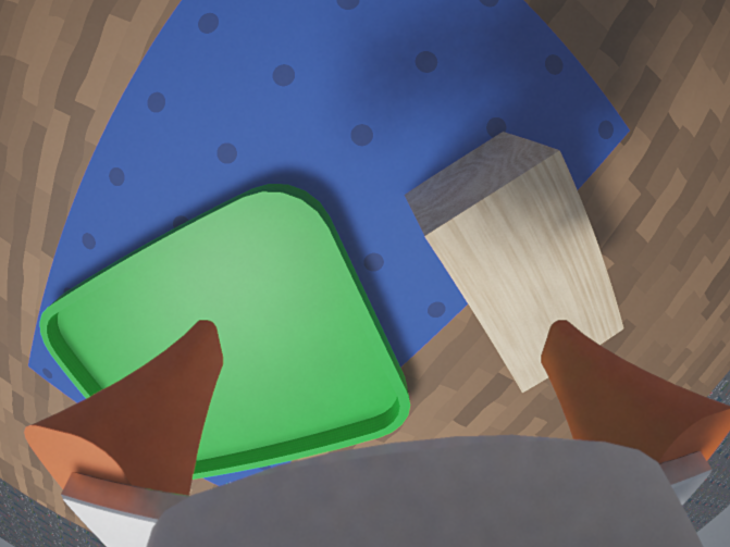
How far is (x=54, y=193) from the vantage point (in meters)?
0.179

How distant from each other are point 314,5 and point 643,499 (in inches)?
7.61

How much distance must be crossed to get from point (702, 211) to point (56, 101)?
0.399 meters

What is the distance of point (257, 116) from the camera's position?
172mm

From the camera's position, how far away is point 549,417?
267mm

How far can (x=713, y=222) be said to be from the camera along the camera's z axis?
0.659 ft

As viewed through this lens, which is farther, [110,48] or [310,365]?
[310,365]

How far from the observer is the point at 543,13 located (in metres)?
0.152

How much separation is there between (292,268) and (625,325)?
22.2 cm

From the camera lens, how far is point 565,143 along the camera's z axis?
0.180 meters

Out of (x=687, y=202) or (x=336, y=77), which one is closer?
(x=336, y=77)

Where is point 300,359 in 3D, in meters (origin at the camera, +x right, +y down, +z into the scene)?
(-0.038, 0.050, 0.228)

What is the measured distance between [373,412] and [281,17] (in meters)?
0.232

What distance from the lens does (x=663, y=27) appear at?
149 millimetres

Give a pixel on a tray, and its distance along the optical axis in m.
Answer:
(263, 320), 0.216 m

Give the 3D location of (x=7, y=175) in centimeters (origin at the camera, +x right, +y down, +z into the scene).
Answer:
(-22.1, -6.2, 17.1)

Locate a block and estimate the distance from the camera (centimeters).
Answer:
(518,248), 14.2 centimeters

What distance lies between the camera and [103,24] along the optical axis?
143mm
